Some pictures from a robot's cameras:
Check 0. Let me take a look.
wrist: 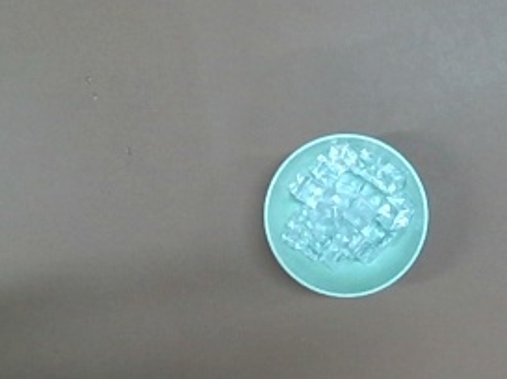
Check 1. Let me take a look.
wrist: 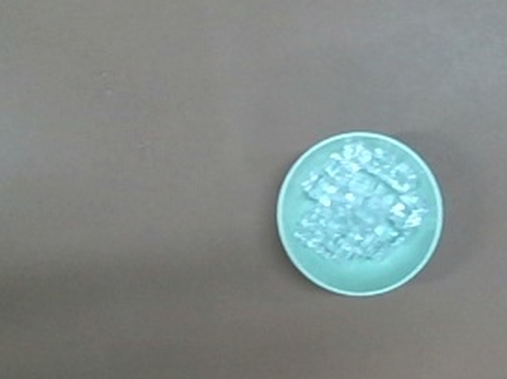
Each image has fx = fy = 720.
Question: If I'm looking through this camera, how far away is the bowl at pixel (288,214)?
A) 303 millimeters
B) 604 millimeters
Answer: B

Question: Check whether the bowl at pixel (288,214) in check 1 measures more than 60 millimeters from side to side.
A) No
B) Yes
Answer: B

